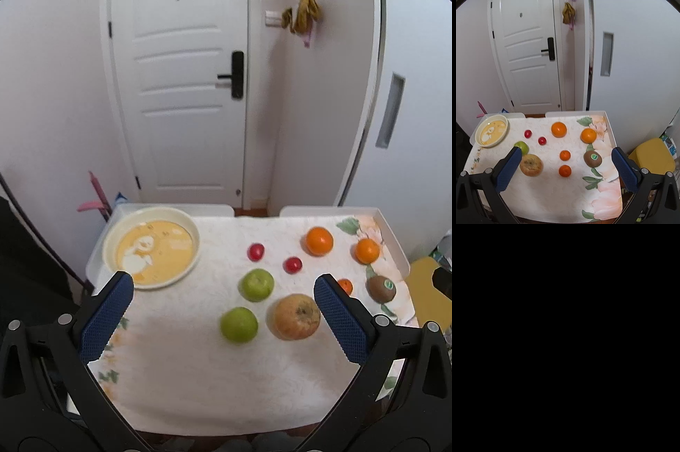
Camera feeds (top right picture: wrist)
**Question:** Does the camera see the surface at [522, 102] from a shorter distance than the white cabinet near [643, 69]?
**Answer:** No

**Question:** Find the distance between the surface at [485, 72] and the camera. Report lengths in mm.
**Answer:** 885 millimeters.

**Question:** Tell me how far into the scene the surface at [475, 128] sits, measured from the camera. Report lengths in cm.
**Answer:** Roughly 38.9 centimeters.

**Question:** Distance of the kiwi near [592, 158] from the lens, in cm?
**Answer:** I'd say 29.4 centimeters.

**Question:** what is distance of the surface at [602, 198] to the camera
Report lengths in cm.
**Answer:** It's 21.7 centimeters away.

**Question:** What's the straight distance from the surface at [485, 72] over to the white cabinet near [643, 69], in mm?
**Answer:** About 1425 millimeters.

